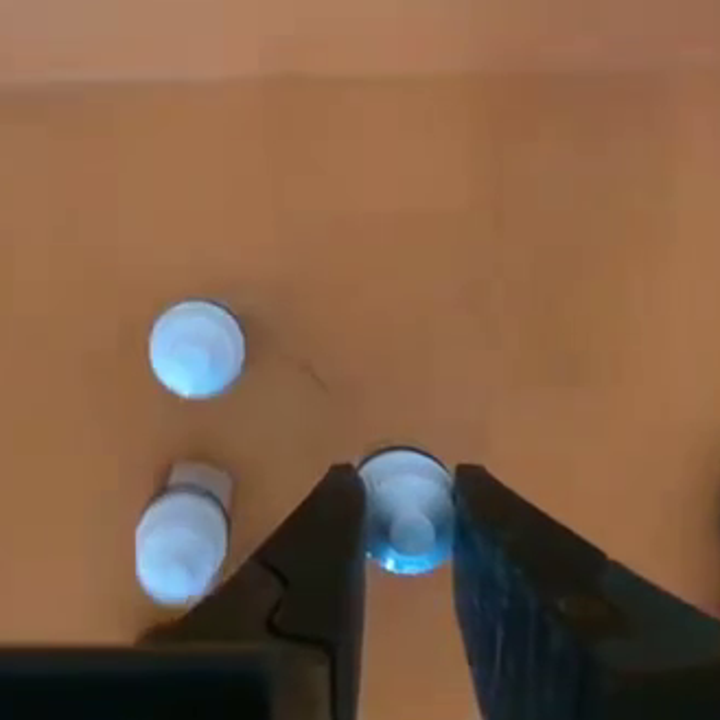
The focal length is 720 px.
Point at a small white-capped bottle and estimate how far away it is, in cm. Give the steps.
Position in the image: (184, 524)
Opposite edges: (136, 530), (226, 537)
Size in pixels = sqrt((226 - 136)^2 + (537 - 530)^2) = 90 px
Real size ≈ 1.7 cm
Depth = focal length * real size / size in pixels = 720 * 1.7 / 90 = 13.6 cm
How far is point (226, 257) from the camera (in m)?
0.165
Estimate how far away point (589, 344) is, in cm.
17.9
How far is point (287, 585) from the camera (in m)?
0.070
